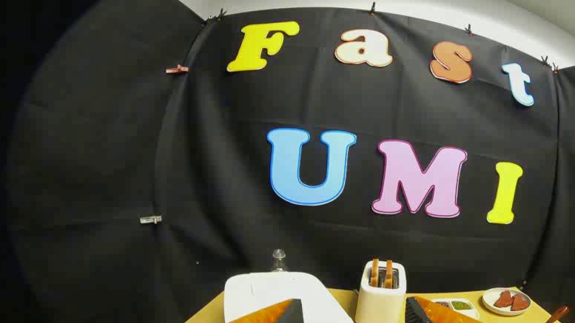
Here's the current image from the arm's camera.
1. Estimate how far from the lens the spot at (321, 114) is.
About 35 inches from the camera.
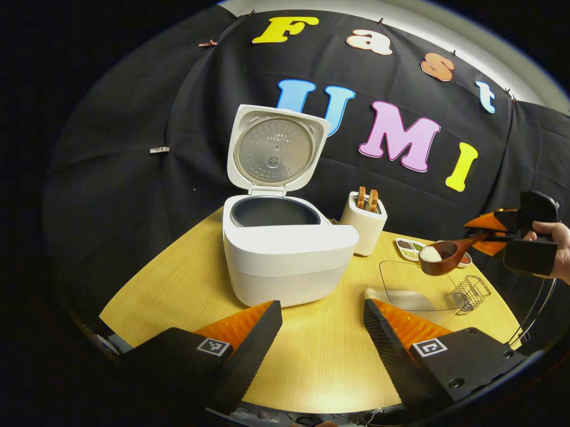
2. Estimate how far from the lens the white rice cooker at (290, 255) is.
About 10 inches from the camera.
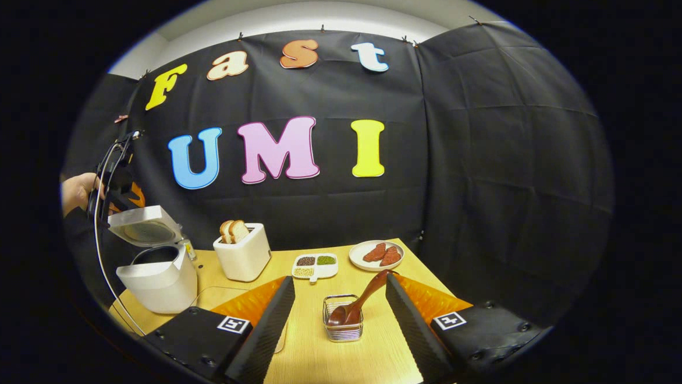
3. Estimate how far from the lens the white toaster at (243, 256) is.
About 19 inches from the camera.
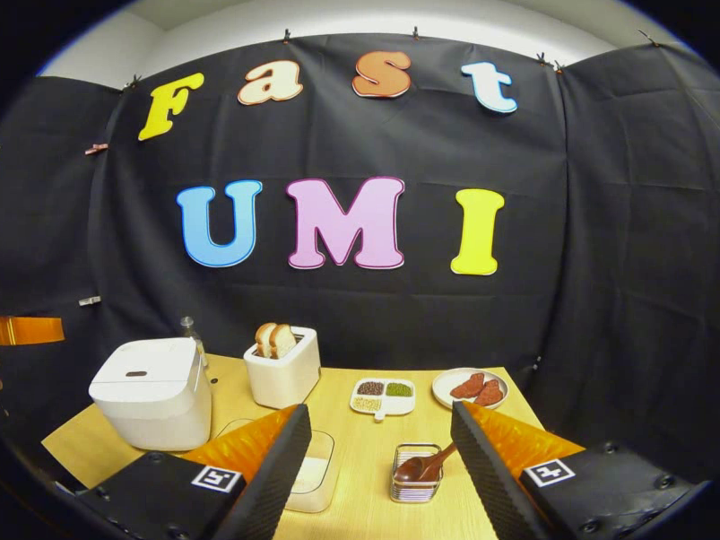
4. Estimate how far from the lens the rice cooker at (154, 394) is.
About 15 inches from the camera.
